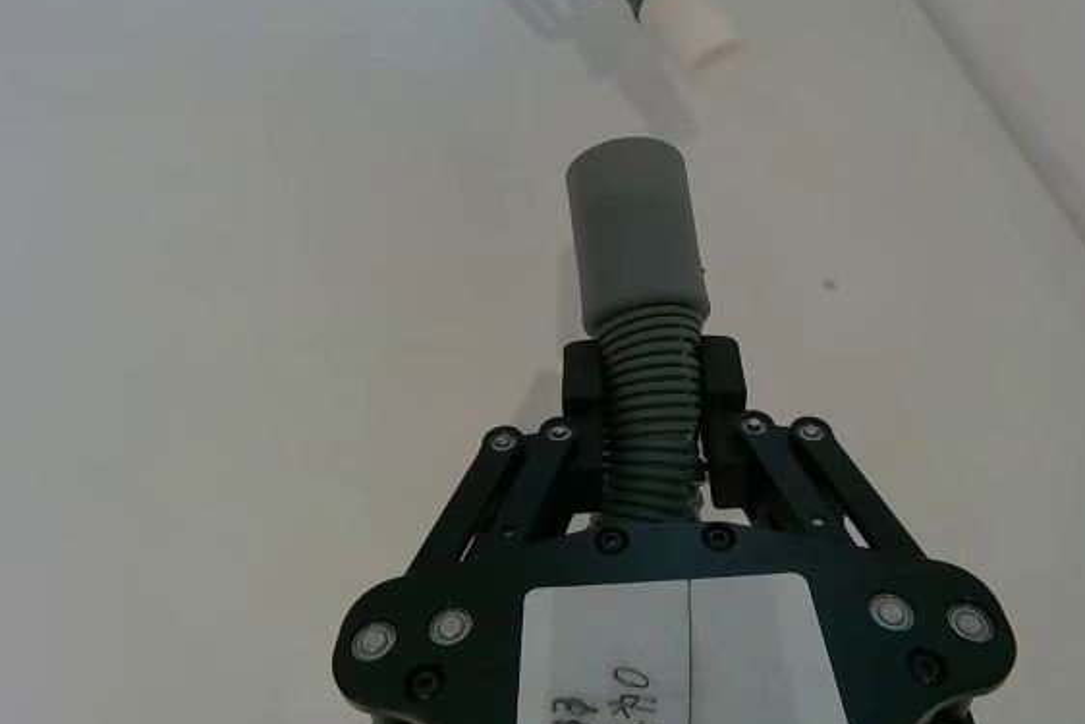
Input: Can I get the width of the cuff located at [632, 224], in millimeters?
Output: 27mm
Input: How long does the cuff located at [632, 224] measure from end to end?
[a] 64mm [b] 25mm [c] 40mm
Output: [c]
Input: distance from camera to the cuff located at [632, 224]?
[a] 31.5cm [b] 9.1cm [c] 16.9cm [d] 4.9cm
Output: [c]
